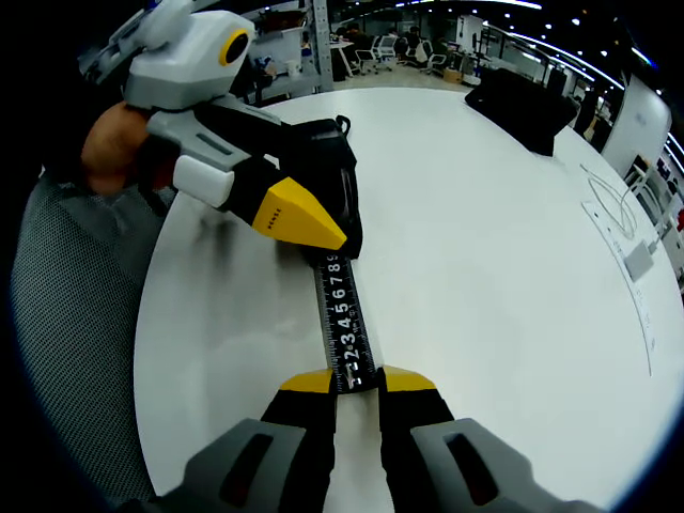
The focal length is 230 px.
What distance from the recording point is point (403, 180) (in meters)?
0.213

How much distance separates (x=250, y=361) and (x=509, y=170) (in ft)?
1.134

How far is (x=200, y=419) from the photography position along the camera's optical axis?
4.10 inches

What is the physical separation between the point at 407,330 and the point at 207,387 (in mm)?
144

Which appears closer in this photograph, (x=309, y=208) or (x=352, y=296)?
(x=309, y=208)

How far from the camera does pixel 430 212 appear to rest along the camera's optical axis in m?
0.188

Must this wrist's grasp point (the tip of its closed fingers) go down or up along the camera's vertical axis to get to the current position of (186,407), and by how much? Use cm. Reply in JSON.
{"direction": "down", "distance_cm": 4.4}

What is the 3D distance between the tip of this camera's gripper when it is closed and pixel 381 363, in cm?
1.4

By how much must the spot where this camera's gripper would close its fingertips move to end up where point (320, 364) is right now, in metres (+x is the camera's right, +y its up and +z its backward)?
(-0.023, 0.000, -0.002)

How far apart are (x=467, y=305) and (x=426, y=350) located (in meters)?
0.044

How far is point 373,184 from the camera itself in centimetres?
21.1

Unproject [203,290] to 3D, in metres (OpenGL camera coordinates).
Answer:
(-0.122, -0.023, -0.159)

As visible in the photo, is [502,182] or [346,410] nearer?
[346,410]

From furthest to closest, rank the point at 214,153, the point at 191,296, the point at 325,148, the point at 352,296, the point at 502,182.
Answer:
the point at 502,182
the point at 191,296
the point at 352,296
the point at 325,148
the point at 214,153

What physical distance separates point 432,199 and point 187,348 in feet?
0.808

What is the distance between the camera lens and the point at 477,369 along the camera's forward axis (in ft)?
0.385

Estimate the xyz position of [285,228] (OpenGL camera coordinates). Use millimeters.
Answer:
(-34, 18, -114)

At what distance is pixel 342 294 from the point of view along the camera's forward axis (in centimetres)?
13.6

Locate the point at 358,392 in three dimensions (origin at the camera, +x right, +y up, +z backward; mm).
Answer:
(5, -76, -117)

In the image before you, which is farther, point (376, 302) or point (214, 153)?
point (376, 302)

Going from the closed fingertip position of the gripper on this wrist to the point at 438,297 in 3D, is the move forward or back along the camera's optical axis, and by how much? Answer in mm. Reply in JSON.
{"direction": "forward", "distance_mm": 21}

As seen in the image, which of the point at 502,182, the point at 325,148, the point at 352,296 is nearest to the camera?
the point at 325,148

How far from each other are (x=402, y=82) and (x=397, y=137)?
3.719 meters

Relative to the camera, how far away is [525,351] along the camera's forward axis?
0.118 metres

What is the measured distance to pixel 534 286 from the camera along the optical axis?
14.2 cm

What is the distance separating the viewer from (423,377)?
0.293 feet

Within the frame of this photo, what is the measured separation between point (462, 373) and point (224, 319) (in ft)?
0.548
